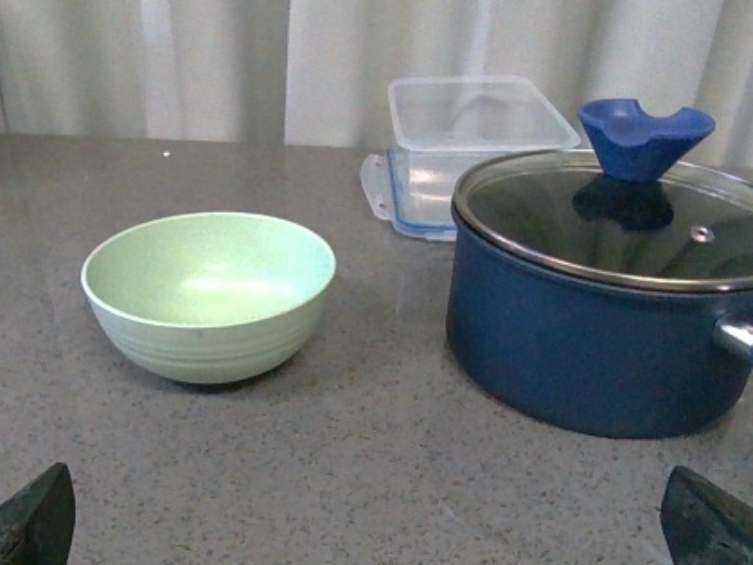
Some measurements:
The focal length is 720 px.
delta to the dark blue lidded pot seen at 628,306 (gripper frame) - right 132 millimetres, down 75 millimetres and forward 189 millimetres
